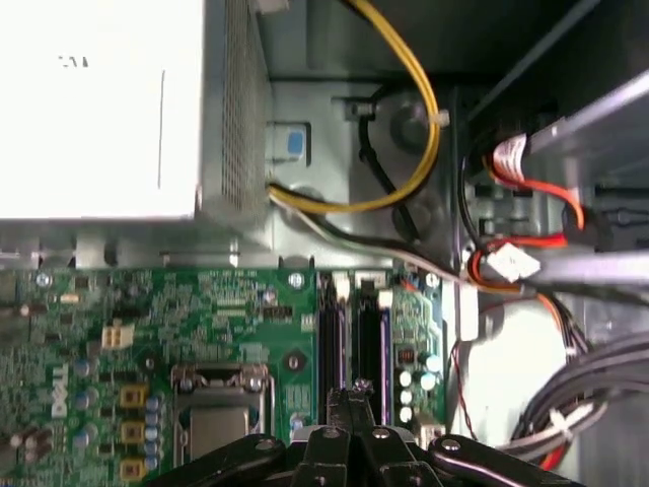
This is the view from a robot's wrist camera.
Seen from the camera, the point at (565, 142) lies at a depth of 5.9 inches.
Between the metal-framed processor socket at (218, 407) and the point at (20, 46), the one that comes first in depth is the point at (20, 46).
The green motherboard at (234, 305) lies at roughly 8.4 inches from the camera.
The distance of the green motherboard at (234, 305) from the metal-framed processor socket at (218, 407) is about 2.0 inches.
The camera is separated from the point at (516, 78) by 6.8 inches.
The point at (464, 71) lies at roughly 8.5 inches from the camera.
The point at (130, 167) appears at a camera distance of 2.9 inches.
